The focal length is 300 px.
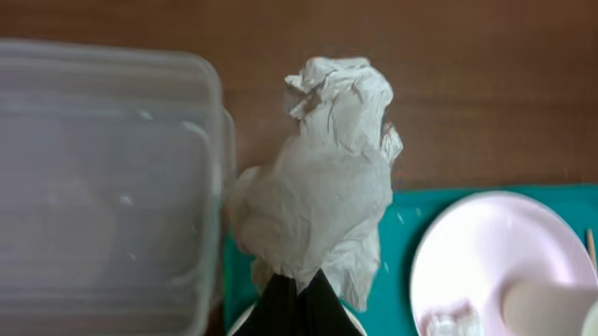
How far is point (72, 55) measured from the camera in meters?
0.29

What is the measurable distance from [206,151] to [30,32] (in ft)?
0.69

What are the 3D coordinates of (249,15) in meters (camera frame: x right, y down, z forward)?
(-0.054, -0.162, 0.318)

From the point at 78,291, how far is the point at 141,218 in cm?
8.0

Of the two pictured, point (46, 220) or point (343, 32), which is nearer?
point (46, 220)

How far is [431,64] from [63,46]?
14.86 inches

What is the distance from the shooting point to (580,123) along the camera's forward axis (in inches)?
13.28

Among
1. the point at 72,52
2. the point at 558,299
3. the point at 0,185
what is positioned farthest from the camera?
the point at 72,52

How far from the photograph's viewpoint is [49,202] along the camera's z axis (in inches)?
10.66

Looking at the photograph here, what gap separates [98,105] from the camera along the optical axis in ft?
0.93

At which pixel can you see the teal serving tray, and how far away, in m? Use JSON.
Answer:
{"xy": [410, 210], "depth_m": 0.301}

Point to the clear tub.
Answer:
[93,187]

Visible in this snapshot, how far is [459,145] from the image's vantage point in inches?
12.57

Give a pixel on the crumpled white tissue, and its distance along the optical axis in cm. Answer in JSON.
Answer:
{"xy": [321, 187], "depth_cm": 9.3}

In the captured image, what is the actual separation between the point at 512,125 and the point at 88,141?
1.420ft

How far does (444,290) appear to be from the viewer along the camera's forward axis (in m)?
0.29

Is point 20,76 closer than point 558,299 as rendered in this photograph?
No

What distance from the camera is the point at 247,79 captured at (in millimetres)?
308

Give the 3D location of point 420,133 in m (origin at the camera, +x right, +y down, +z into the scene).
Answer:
(0.126, -0.038, 0.317)

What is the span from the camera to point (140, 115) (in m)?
0.28
